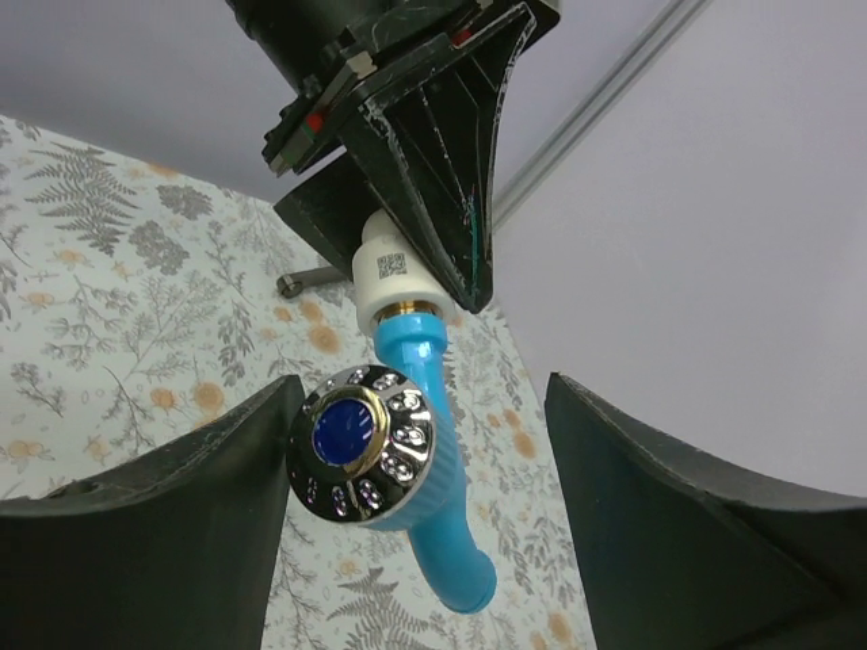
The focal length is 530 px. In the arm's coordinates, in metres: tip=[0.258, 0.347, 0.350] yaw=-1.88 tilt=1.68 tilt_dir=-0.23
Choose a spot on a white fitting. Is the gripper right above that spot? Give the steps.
White fitting: pixel (389, 274)
Going straight down, the gripper lands: below the image
Offset right in the image ≈ -0.009 m
Offset up in the image ≈ 0.055 m
Image right, in the arm's axes = (cos(yaw), sin(yaw)) = (cos(-1.88), sin(-1.88)) = (-0.304, -0.953)
Image up, in the arm's axes = (-sin(yaw), cos(yaw)) = (0.953, -0.304)
Move = offset right · image right + offset up · image up = -0.009 · (-0.304, -0.953) + 0.055 · (0.953, -0.304) = (0.055, -0.008) m
Target = tip + move = (0.258, 0.347) + (0.055, -0.008) = (0.313, 0.339) m
Length of the move = √(0.055² + (-0.008)²) = 0.056 m
Lined up (within 0.02 m)? 0.056 ≥ 0.02, so no
